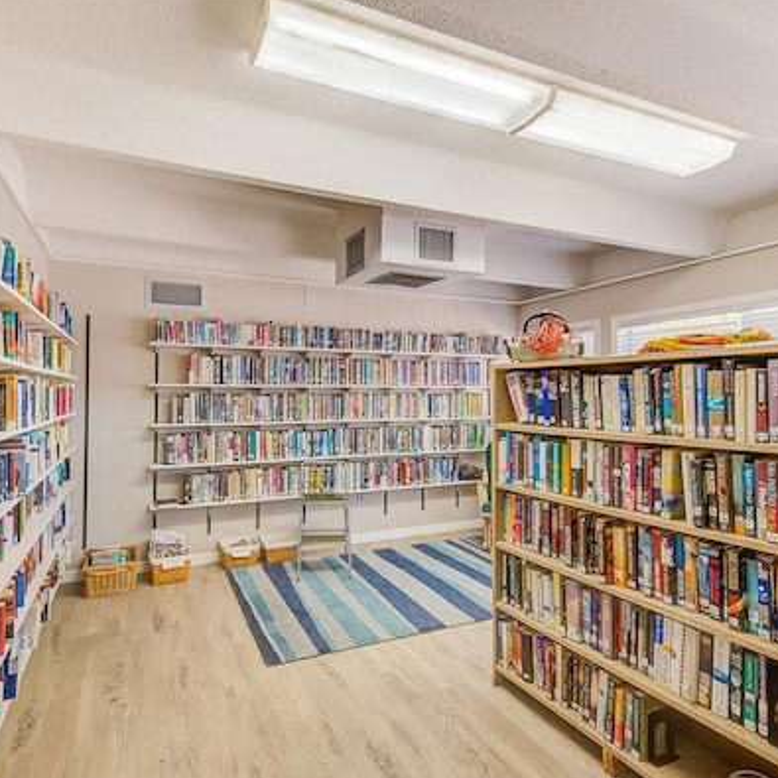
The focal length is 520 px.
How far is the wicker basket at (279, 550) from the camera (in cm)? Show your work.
Edges: (260, 551), (297, 554)
Actual size ≈ 31.2 cm
Size in the image = √((297 - 260)² + (554 - 551)²) = 37 px
Distance from the camera = focal length · actual size / size in the image = 520 · 31.2 / 37 = 438.5 cm
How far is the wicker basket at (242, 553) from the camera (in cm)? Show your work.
Edges: (218, 553), (260, 553)
Actual size ≈ 35.1 cm
Size in the image = 260 - 218 = 42 px
Distance from the camera = focal length · actual size / size in the image = 520 · 35.1 / 42 = 434.6 cm
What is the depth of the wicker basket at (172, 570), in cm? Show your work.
Edges: (149, 573), (191, 568)
Actual size ≈ 31.6 cm
Size in the image = √((191 - 149)² + (573 - 568)²) = 42 px
Distance from the camera = focal length · actual size / size in the image = 520 · 31.6 / 42 = 391.2 cm
